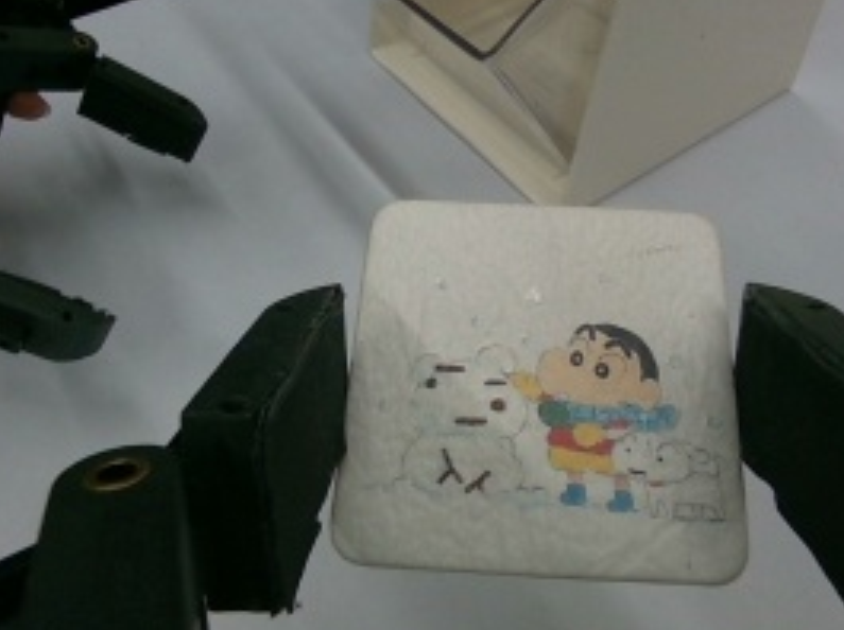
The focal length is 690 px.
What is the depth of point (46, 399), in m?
0.216
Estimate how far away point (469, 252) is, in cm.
10.0
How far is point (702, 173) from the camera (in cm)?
26.1
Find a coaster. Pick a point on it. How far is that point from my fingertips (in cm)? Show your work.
Where the fingertips would meet: pixel (537, 342), depth ≈ 11.2 cm
Coaster: pixel (543, 462), depth ≈ 8.7 cm
Ahead = object depth − fingertip depth = 8.7 − 11.2 = -2.5 cm
Right of the fingertips ≈ -0.1 cm
Down from the fingertips ≈ 1.3 cm
Straight-line distance = √(ahead² + right² + down²) = √((-2.5)² + (-0.1)² + 1.3²) = 2.8 cm
